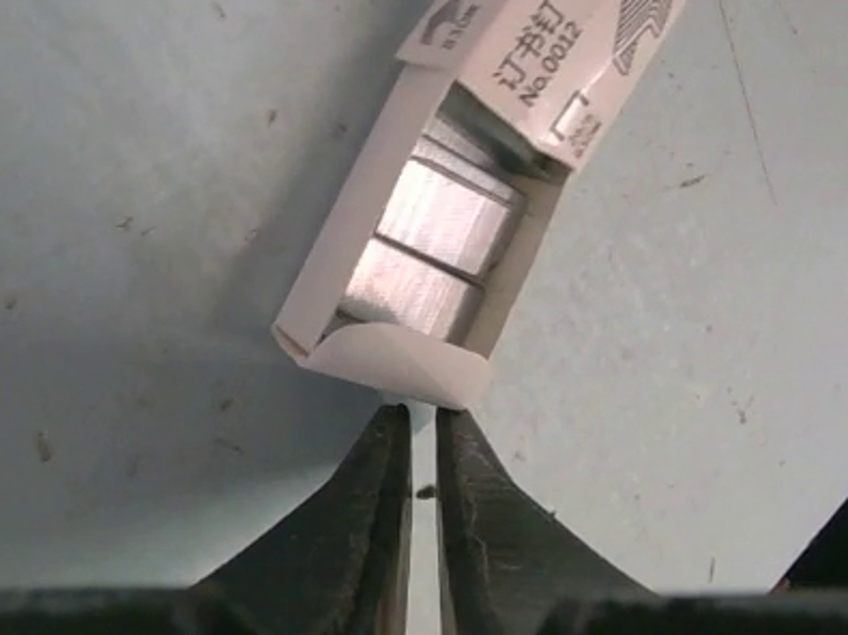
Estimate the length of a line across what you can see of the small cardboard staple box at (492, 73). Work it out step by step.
Actual span ≈ 3.1 cm
Opposite edges: (415, 32), (604, 134)
Apparent span = √((604 − 415)² + (134 − 32)²) = 215 px
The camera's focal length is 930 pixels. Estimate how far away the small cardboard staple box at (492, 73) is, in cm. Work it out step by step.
Distance from the camera = focal length × actual span ÷ apparent span = 930 × 3.1 ÷ 215 = 13.4 cm
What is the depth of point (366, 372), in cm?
13.2
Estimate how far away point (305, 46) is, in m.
0.127
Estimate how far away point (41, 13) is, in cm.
10.8
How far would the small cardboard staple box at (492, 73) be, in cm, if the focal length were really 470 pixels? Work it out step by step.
Distance from the camera = focal length × actual span ÷ apparent span = 470 × 3.1 ÷ 215 = 6.8 cm
